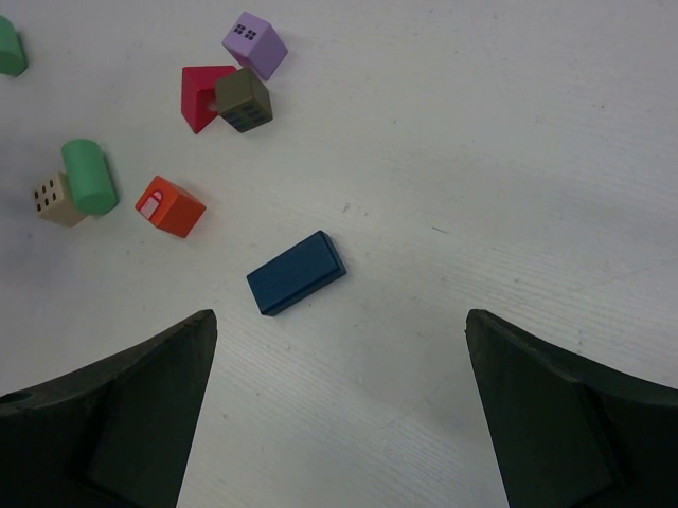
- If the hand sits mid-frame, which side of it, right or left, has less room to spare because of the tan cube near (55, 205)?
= left
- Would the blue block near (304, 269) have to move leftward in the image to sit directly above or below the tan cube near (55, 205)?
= yes
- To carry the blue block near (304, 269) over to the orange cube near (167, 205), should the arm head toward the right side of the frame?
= no
